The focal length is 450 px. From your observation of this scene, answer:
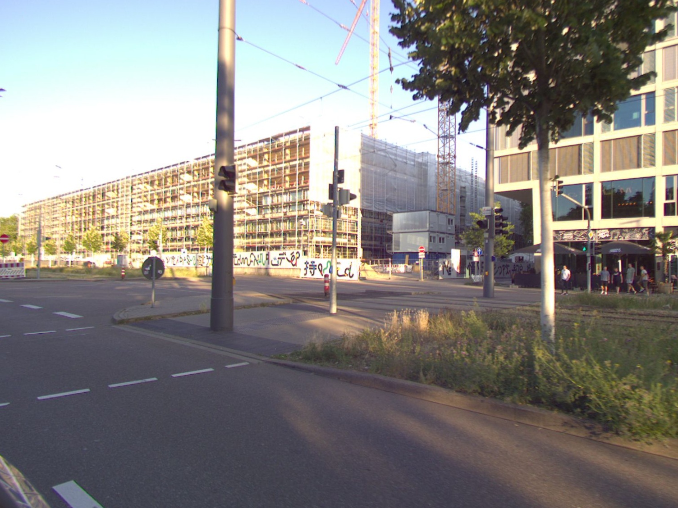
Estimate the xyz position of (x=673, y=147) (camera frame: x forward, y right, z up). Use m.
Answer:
(31.43, 24.54, 7.61)

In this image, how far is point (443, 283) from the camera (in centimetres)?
4135

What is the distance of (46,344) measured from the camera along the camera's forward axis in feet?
26.4

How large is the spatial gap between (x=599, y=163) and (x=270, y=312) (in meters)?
33.4

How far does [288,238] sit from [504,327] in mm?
60739

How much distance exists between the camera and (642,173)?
1283 inches

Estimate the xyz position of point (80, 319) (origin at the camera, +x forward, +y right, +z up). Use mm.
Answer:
(11261, -6186, -1539)

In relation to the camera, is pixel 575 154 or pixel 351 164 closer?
pixel 575 154

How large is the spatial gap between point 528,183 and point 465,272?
1360 cm

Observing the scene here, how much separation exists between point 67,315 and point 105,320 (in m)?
1.90

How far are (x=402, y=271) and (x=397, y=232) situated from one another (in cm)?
964

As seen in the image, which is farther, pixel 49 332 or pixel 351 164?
pixel 351 164

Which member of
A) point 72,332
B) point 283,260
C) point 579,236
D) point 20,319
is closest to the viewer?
point 72,332

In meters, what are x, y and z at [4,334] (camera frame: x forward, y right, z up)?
(9.17, -6.46, -1.52)

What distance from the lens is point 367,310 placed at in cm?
1235

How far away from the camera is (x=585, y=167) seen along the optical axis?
1395 inches

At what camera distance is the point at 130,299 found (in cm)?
1684

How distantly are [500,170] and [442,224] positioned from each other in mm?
22664

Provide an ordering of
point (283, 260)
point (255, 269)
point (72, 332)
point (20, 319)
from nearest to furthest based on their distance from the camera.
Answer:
1. point (72, 332)
2. point (20, 319)
3. point (283, 260)
4. point (255, 269)

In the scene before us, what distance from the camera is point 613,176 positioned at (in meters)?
33.9

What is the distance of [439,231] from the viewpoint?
205ft

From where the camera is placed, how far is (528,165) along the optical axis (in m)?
38.9

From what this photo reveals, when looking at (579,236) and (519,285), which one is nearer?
(519,285)
